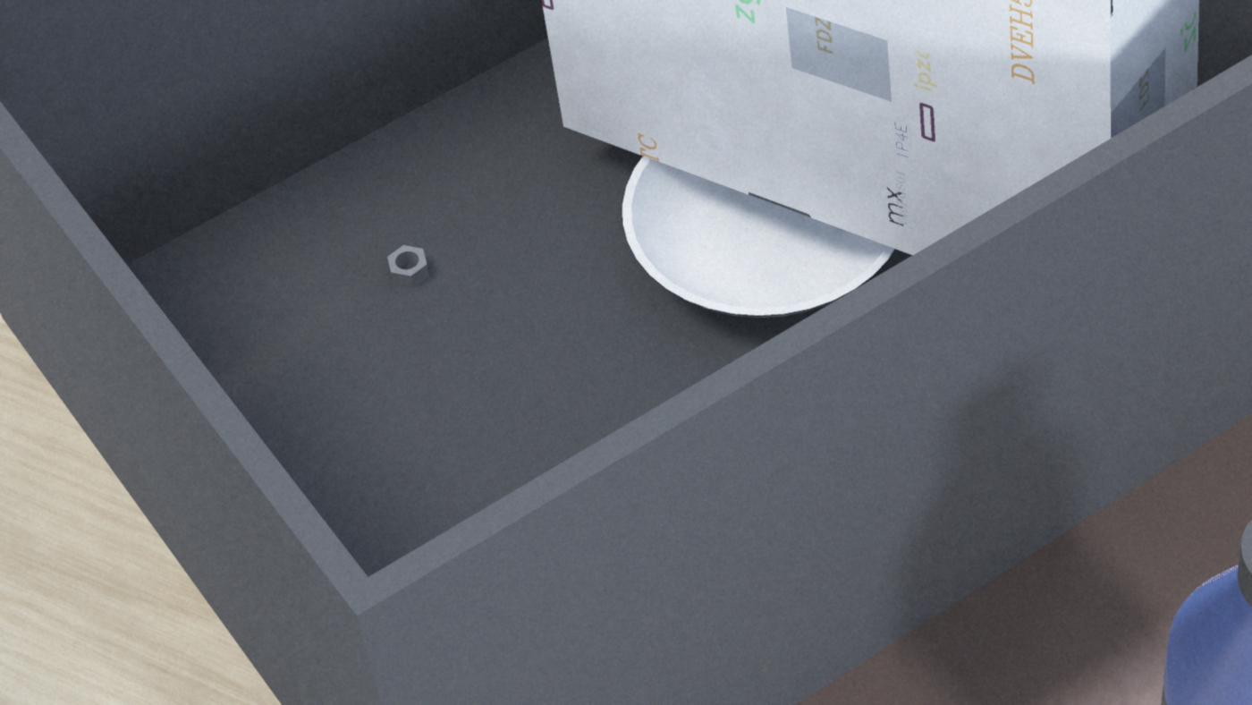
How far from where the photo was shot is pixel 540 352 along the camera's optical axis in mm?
1012

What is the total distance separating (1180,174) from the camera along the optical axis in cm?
84.5

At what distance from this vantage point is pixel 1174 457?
0.961 metres

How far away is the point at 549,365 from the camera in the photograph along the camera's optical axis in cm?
100.8

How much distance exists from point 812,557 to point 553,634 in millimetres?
95

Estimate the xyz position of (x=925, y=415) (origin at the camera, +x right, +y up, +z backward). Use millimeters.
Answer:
(86, -18, -849)

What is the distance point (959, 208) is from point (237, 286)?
26.3 cm

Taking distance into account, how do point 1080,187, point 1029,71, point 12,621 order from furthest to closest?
1. point 12,621
2. point 1029,71
3. point 1080,187

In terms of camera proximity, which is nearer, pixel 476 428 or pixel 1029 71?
pixel 1029 71

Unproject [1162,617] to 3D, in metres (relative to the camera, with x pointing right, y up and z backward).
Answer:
(0.169, -0.083, -0.926)

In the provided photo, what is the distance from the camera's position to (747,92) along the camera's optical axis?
0.976 meters

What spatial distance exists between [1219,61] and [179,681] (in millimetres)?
416

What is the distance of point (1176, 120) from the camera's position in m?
0.830

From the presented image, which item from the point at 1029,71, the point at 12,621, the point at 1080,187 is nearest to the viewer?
the point at 1080,187

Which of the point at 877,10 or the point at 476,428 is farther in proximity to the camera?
the point at 476,428

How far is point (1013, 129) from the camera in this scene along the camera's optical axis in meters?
0.912

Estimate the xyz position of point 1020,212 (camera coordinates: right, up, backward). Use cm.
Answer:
(10.9, 3.9, -81.3)

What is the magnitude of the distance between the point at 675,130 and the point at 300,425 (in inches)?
6.43

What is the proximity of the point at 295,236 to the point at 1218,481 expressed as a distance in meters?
0.337

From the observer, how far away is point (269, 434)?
100.0 centimetres

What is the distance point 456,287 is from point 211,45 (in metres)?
0.119

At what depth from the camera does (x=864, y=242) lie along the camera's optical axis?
1021 millimetres

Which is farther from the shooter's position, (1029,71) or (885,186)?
(885,186)
